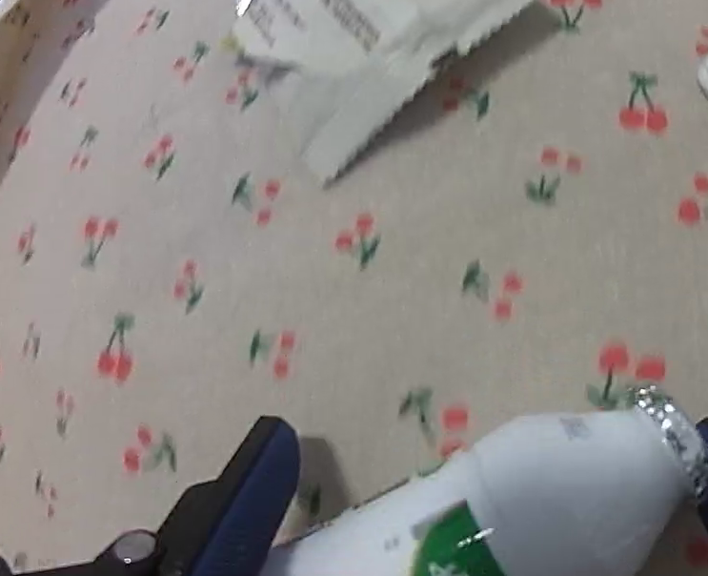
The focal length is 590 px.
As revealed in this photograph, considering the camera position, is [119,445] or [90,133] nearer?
[119,445]

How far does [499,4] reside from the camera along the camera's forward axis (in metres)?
0.131

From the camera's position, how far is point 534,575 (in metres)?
0.077

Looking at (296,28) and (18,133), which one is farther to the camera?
(18,133)

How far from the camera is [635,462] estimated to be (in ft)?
0.261

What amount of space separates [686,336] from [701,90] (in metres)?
0.064

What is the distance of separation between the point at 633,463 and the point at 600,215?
0.064 meters

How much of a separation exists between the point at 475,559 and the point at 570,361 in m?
0.054

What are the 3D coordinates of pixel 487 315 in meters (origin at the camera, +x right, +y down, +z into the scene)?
(0.029, 0.006, 0.126)

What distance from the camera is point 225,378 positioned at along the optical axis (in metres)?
0.141

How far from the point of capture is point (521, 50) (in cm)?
13.9

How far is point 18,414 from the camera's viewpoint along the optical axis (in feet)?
0.557

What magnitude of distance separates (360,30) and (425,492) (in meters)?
0.108

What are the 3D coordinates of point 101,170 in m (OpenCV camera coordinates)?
(-0.082, -0.036, 0.172)

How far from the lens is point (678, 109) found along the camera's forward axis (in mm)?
123

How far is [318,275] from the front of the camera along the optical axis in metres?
0.140

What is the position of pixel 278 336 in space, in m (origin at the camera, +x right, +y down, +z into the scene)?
(-0.018, 0.011, 0.139)

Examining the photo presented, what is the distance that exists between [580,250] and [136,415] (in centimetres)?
11.9

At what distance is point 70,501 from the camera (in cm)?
15.4

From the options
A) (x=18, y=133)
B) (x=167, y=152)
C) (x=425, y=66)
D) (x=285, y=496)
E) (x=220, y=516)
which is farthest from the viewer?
(x=18, y=133)

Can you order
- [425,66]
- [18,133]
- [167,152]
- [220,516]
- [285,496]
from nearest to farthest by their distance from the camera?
[220,516], [285,496], [425,66], [167,152], [18,133]

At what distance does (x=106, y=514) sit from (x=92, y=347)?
4.7 centimetres

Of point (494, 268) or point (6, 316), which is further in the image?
point (6, 316)
